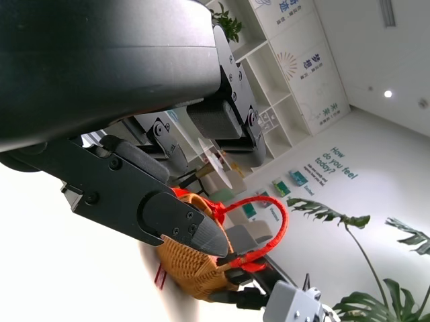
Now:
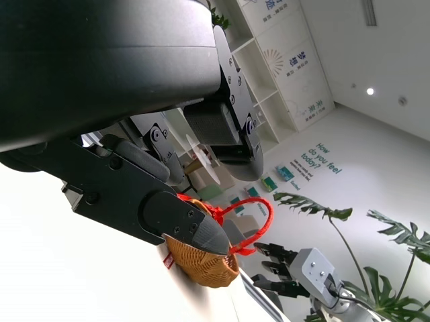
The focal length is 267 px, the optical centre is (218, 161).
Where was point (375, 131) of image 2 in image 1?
[393, 135]
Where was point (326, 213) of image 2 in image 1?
[342, 220]
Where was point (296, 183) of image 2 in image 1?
[310, 188]
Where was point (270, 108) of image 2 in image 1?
[283, 111]
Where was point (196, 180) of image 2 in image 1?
[208, 184]
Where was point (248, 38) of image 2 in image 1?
[262, 41]
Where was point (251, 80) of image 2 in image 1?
[264, 83]
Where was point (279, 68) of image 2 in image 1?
[292, 71]
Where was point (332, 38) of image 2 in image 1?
[348, 40]
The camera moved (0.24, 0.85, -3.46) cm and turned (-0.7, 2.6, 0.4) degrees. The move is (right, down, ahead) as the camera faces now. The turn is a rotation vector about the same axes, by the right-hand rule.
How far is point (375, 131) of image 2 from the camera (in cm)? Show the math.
Same point in image 1: (393, 135)
Lens distortion: small
With the camera's turn undone = (393, 135) rotated by (0.7, -2.6, -0.4) degrees = (376, 131)
Disparity in x = 376 - 375 = 1 px, too small to triangulate
Depth by eye: about 334.5 cm
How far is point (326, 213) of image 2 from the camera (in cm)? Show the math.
Same point in image 1: (342, 220)
Lens distortion: small
With the camera's turn undone = (342, 220) rotated by (0.7, -2.6, -0.4) degrees = (328, 215)
Disparity in x = 328 - 326 = 2 px, too small to triangulate
Depth by eye: about 200.1 cm
